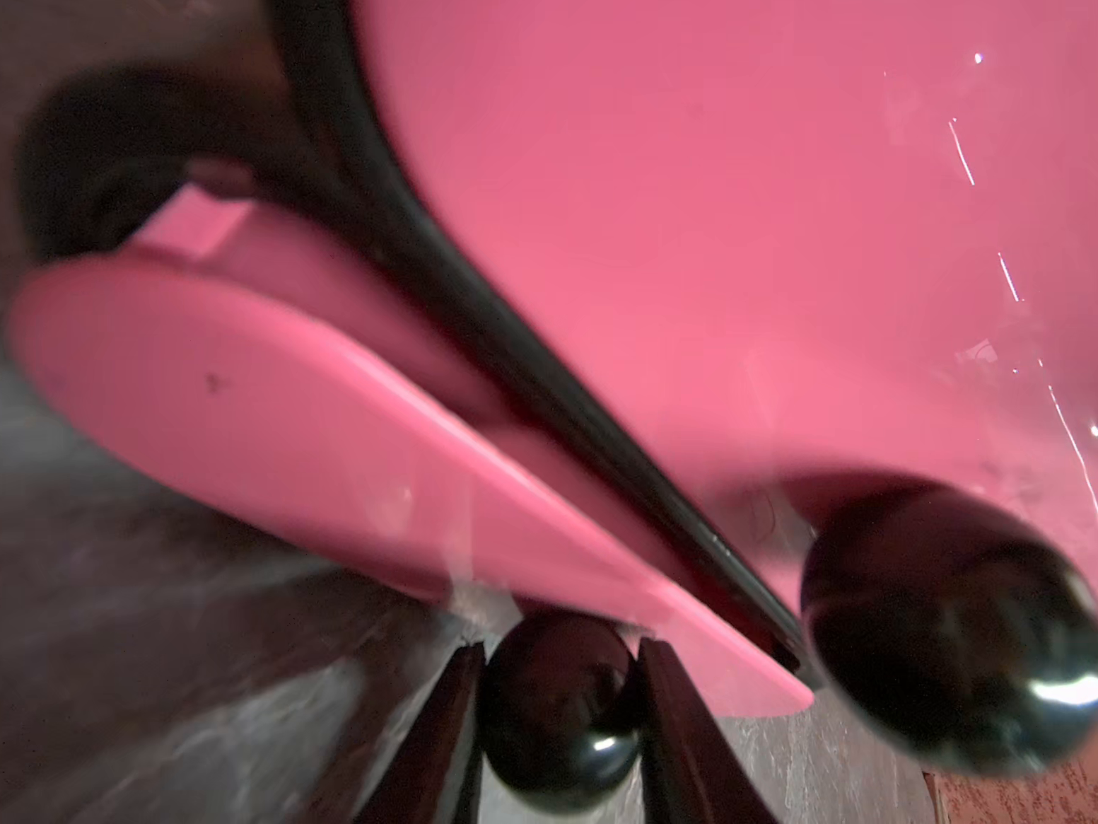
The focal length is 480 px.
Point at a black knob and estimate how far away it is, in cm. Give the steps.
Pixel: (952, 616)
Endpoints: (889, 739), (1024, 524)
Size in the image = √((1024 − 889)² + (739 − 524)²) = 254 px
True size ≈ 2.9 cm
Depth = focal length × true size ÷ size in the image = 480 × 2.9 ÷ 254 = 5.5 cm
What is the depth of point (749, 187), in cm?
3.9
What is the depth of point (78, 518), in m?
0.07
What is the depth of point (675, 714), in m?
0.07
